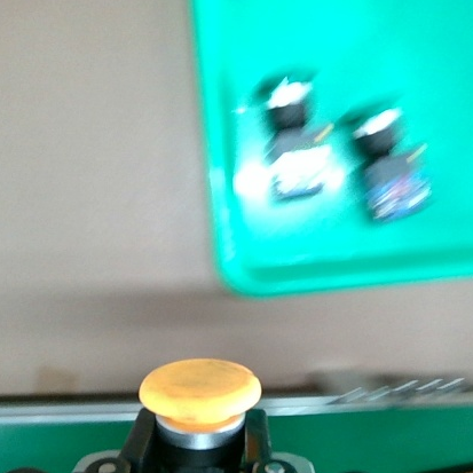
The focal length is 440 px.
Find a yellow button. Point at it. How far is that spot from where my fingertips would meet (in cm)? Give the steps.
Where the fingertips would meet: at (205, 436), depth ≈ 16.4 cm
Yellow button: at (202, 394), depth ≈ 13.9 cm
Forward = object depth - fingertip depth = 13.9 - 16.4 = -2.5 cm
Right of the fingertips ≈ 0.1 cm
Down from the fingertips ≈ -2.3 cm
Straight-line distance = √(forward² + right² + down²) = √((-2.5)² + 0.1² + (-2.3)²) = 3.4 cm
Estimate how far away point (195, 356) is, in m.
0.323
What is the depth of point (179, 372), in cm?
15.5
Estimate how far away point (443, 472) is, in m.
0.265
